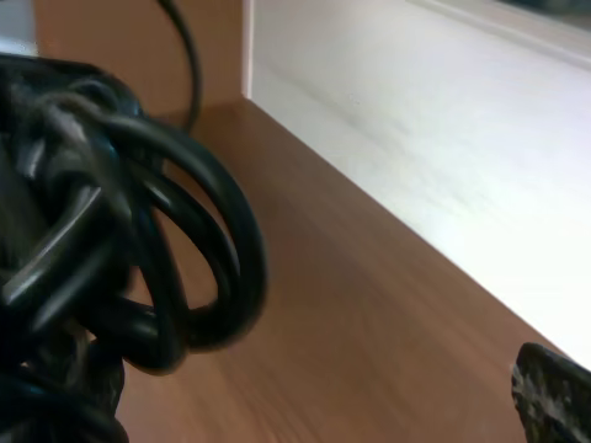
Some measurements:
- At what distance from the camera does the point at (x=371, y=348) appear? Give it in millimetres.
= 551
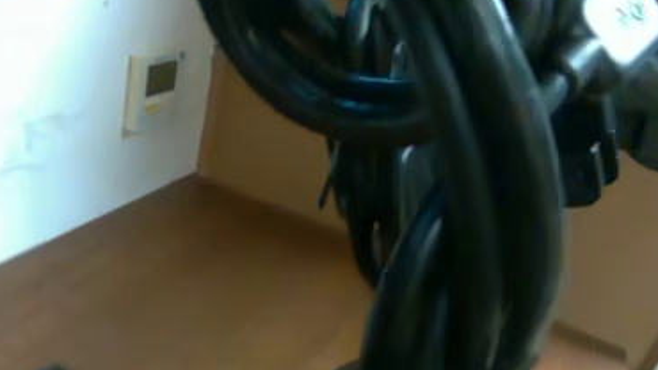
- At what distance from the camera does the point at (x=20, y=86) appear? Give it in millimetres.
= 665
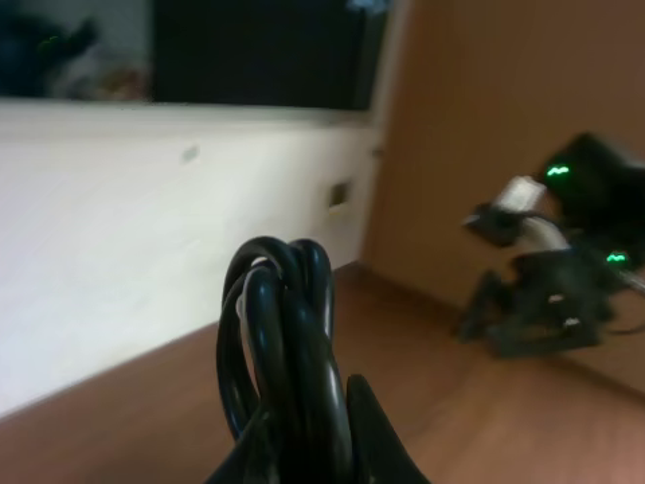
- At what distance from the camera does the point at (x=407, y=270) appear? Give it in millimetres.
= 1141
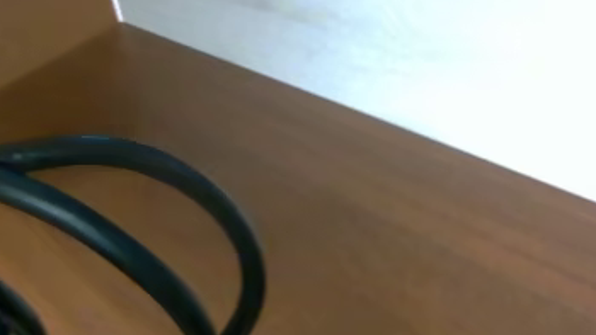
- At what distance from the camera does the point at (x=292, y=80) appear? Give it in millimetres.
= 861
